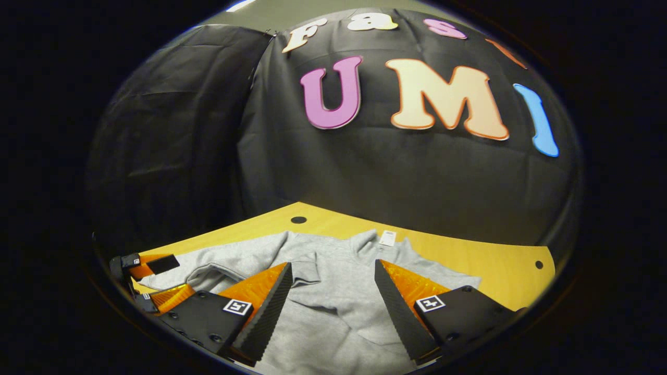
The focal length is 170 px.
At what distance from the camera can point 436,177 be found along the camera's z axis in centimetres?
42.9

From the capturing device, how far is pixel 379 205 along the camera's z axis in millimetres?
560

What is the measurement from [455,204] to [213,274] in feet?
2.116

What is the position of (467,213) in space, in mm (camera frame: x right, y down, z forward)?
(406, 75, 392)

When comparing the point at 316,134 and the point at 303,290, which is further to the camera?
the point at 316,134

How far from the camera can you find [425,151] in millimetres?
426

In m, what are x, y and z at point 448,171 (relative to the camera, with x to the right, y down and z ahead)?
(0.328, -0.070, 0.401)

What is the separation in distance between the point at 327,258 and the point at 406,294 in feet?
0.968

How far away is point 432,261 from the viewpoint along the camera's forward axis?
0.303m

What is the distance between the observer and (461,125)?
0.334 m

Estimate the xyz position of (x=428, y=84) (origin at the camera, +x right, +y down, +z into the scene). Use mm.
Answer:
(279, -370, 341)

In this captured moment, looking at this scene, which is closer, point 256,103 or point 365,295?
point 365,295

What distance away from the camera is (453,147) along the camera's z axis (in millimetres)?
374

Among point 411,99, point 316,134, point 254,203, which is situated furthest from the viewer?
point 254,203

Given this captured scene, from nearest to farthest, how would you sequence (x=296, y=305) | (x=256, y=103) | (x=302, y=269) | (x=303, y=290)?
(x=296, y=305)
(x=303, y=290)
(x=302, y=269)
(x=256, y=103)

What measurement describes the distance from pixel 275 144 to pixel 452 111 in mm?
772

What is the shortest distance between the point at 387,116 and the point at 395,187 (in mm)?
253

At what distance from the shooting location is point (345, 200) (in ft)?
2.086

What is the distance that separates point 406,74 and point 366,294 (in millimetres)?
658

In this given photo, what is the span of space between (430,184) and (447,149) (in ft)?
0.429

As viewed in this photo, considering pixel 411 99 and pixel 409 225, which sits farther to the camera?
pixel 409 225

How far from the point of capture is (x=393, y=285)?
9.8cm

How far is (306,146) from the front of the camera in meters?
0.662
